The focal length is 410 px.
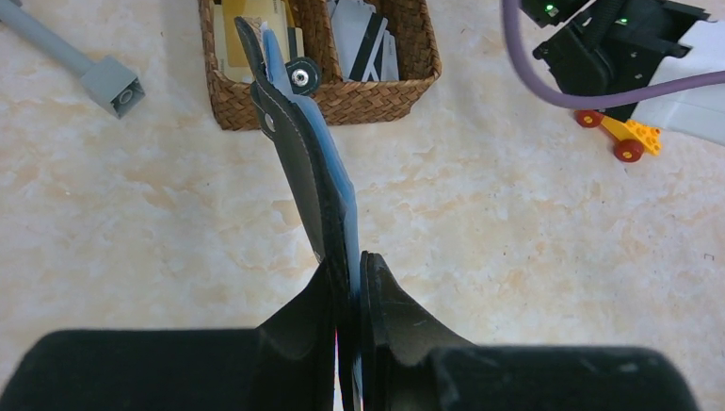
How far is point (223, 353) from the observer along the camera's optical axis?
0.03 meters

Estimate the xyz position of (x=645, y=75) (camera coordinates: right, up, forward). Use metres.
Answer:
(0.188, 0.086, 0.271)

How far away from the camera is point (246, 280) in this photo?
341 millimetres

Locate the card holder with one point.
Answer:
(312,172)

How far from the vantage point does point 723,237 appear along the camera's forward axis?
0.52 m

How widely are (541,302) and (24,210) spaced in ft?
1.54

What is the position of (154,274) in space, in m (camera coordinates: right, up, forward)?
(-0.167, -0.056, 0.321)

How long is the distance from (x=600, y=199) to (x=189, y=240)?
44.3cm

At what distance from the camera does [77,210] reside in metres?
0.32

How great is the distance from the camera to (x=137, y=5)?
0.37 meters

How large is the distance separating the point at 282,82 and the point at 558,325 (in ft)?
1.31

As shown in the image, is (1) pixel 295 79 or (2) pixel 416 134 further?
(2) pixel 416 134

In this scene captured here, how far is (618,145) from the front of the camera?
49.1 cm

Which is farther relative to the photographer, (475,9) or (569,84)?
(475,9)

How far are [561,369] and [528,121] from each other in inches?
18.99

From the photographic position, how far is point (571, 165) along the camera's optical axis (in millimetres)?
473

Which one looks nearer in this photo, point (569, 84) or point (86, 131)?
point (569, 84)

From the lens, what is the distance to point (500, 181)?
438mm
